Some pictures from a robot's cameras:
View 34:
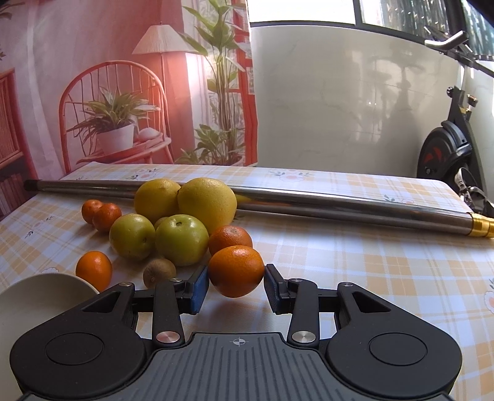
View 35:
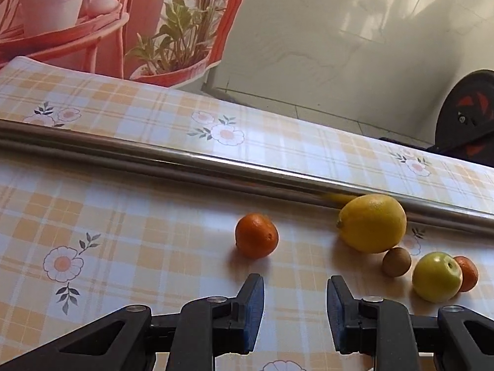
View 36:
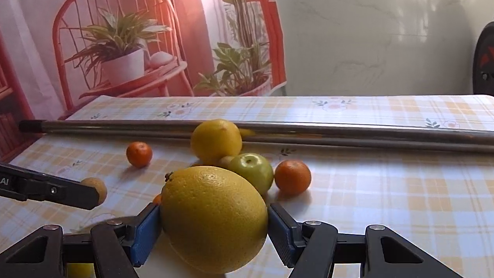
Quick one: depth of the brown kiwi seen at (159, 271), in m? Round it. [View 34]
I'd say 0.17 m.

